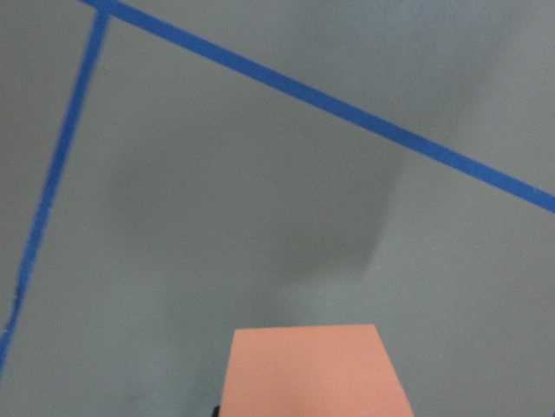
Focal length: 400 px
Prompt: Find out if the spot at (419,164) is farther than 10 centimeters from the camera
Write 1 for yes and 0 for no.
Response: 1

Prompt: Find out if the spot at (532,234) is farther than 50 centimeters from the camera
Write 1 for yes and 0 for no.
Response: 0

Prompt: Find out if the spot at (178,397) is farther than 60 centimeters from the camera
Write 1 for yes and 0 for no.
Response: 0

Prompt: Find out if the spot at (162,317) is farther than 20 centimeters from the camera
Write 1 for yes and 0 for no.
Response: 1

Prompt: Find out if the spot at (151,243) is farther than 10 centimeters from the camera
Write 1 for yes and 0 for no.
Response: 1

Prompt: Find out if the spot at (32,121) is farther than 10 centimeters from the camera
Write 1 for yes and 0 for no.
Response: 1

